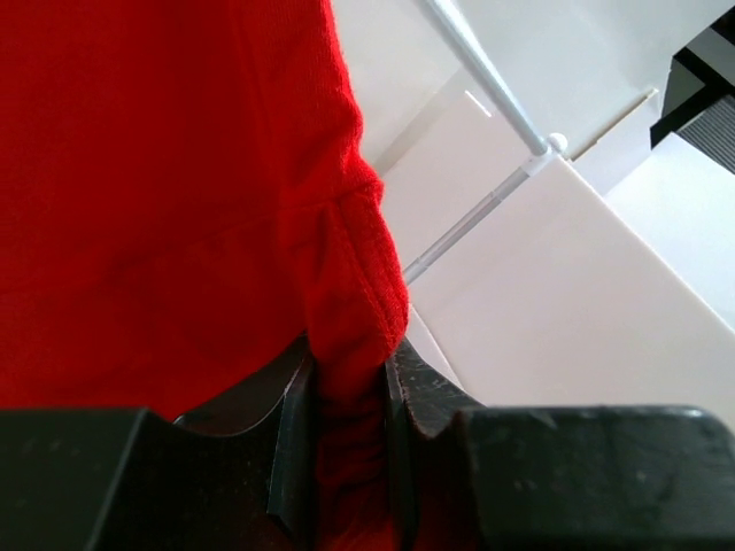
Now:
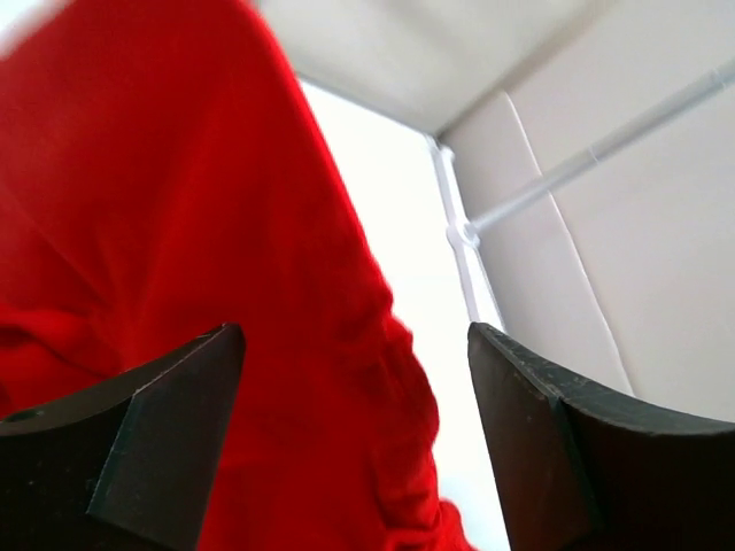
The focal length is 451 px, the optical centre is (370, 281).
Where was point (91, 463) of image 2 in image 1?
on the gripper
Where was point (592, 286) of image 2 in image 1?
[453, 370]
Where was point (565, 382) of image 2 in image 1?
on the gripper
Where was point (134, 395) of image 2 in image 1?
on the gripper
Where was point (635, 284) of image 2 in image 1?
[487, 362]
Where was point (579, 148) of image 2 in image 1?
[418, 251]
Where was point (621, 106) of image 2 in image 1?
[443, 213]
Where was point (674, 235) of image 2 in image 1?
[506, 316]
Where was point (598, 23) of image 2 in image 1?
[412, 150]
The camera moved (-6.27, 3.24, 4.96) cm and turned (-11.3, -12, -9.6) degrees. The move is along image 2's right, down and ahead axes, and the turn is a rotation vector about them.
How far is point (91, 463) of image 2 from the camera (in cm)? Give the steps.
In image 1: it moves with the camera, so can't triangulate
Depth ≈ 6.9 cm
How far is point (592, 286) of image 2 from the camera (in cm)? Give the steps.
In image 1: (453, 370)
Lens distortion: small
Corrected for the turn = (453, 370) rotated by (11.3, 12, 9.6) degrees = (543, 304)
Shift in x = 543 − 592 = -49 px
Pixels from centre = 543 − 370 = 173 px
Depth = (focal length × move right − pixels from centre × move ahead) ÷ shift = (451 × (-6.27) − 173 × 4.96) ÷ (-49) = (-2827.77 − 858.08) ÷ (-49) = -3685.85 ÷ (-49) = 75.2 cm
